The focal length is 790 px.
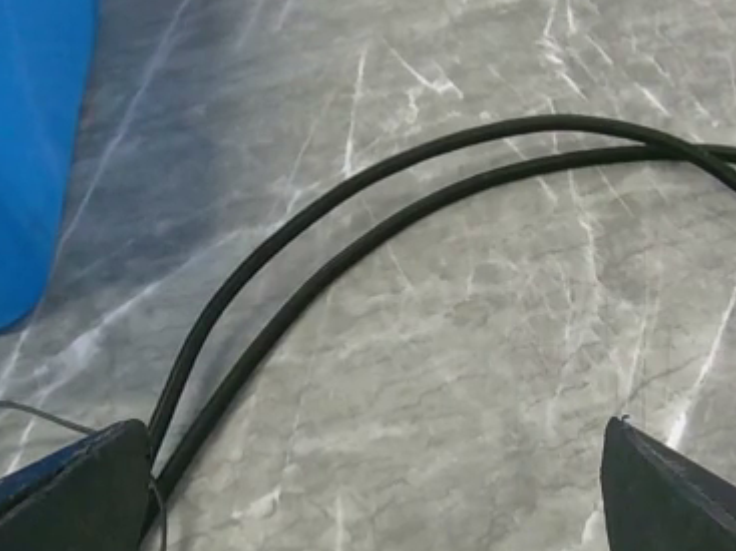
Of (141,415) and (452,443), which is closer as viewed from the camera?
(452,443)

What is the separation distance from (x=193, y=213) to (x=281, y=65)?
109 mm

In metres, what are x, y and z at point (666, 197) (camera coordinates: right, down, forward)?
(0.125, -0.032, 0.329)

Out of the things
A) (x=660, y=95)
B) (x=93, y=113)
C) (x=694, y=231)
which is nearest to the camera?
(x=694, y=231)

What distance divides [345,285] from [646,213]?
0.419 ft

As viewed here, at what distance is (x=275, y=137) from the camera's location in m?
0.381

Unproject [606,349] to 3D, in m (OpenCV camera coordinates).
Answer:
(0.087, 0.027, 0.283)

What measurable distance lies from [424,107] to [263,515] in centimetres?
21.3

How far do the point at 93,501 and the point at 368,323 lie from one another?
185mm

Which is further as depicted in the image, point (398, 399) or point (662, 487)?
point (398, 399)

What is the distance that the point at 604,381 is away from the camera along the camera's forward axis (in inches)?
10.79

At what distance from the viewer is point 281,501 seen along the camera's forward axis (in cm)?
25.8

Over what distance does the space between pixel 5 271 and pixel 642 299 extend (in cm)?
23.8

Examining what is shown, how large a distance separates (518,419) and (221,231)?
0.503 feet

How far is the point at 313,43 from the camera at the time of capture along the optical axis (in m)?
0.427

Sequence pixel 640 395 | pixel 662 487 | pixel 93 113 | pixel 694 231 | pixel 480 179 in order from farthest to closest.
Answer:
pixel 93 113 > pixel 480 179 > pixel 694 231 > pixel 640 395 > pixel 662 487

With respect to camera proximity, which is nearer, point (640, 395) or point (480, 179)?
point (640, 395)

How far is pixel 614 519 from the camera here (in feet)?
0.438

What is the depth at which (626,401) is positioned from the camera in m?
0.268

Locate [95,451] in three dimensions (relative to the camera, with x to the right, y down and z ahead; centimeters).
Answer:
(-4.4, 2.8, 12.6)

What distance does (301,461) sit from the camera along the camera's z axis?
267 mm

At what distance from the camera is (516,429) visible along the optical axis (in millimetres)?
265

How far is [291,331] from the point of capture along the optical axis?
0.304m
